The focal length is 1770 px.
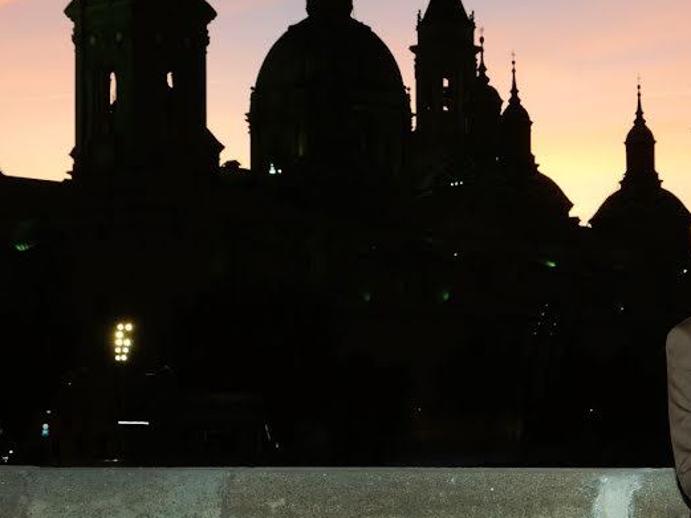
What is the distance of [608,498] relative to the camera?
658cm

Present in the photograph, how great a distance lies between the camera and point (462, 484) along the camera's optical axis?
6693mm

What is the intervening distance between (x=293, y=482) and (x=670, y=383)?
1.91 meters

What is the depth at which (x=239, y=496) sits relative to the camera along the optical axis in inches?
272

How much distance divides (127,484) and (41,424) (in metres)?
61.4

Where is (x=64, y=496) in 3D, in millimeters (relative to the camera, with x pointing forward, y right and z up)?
(6966, -1096, -927)

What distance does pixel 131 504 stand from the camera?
6931mm

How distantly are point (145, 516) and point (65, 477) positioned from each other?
0.35 m

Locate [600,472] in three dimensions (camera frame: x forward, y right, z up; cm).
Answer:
(661, 96, -80)

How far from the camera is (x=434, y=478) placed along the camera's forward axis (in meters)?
6.72

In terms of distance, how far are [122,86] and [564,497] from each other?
74713 millimetres

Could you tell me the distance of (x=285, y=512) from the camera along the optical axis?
6841mm

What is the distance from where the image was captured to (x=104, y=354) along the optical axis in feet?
244

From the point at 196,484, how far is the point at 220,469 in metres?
0.11

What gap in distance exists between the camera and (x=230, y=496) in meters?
6.91

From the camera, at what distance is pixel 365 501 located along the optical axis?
676 cm

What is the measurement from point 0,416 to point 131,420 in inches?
470

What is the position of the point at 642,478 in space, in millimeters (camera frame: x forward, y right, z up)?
(6530, 1103, -818)
